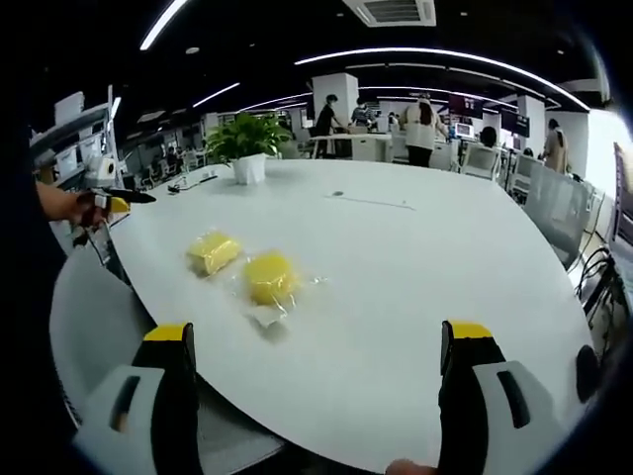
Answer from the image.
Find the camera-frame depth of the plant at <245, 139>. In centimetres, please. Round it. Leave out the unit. 73
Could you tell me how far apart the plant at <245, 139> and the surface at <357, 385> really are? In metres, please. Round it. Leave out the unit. 0.83
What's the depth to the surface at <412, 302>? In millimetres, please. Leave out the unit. 261
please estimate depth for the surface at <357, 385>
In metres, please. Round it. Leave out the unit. 0.17
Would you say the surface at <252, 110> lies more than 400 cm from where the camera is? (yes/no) yes
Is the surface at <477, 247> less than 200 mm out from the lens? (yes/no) no
